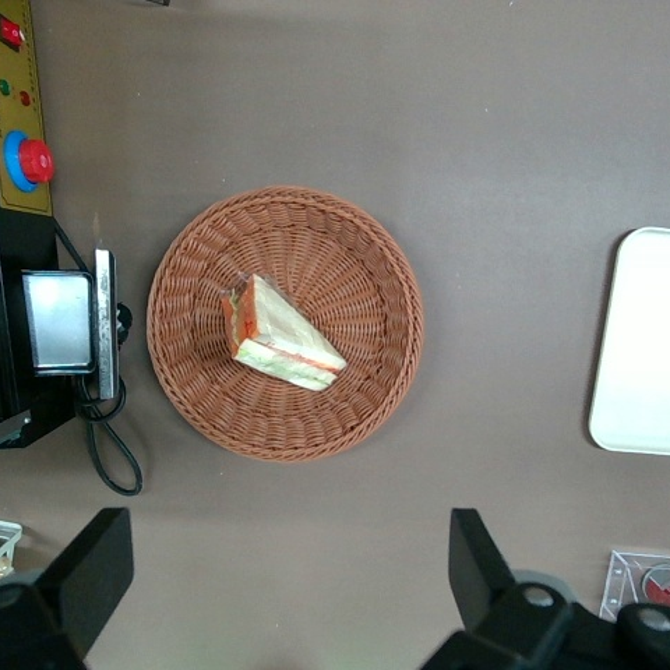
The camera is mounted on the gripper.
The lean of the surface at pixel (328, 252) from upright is 88 deg.
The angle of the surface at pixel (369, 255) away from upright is 34 deg.
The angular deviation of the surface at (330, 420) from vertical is 42 deg.
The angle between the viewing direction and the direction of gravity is 8 deg.
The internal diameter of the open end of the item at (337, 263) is 274 mm.
